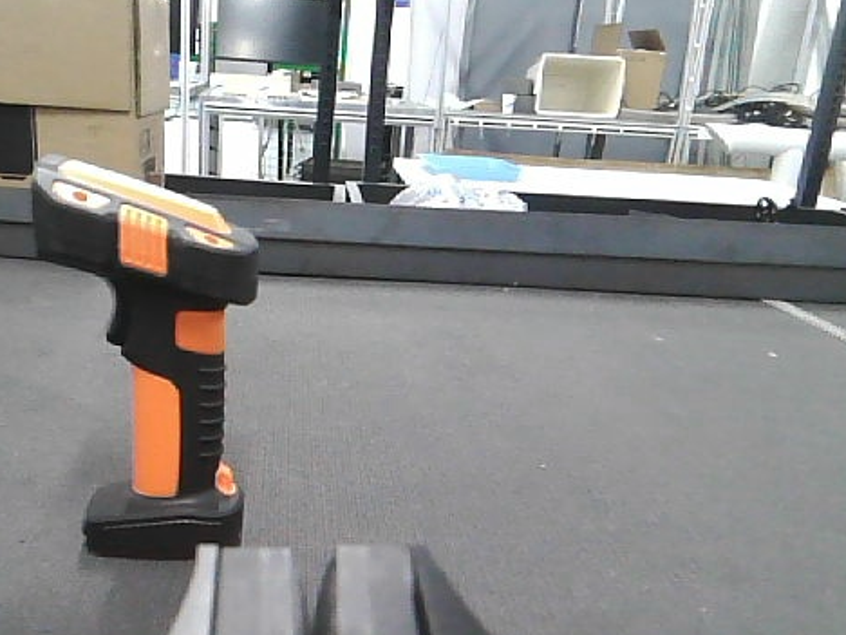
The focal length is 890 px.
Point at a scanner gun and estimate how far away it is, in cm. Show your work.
Position in the image: (154, 369)
Edges: (144, 181), (144, 554)
Span in pixels = 554 - 181 = 373 px
True span ≈ 17.7 cm
Distance = focal length · true span / span in pixels = 890 · 17.7 / 373 = 42.2 cm
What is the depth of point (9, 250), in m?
0.99
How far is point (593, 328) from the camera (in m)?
0.86
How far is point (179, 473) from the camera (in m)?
0.43
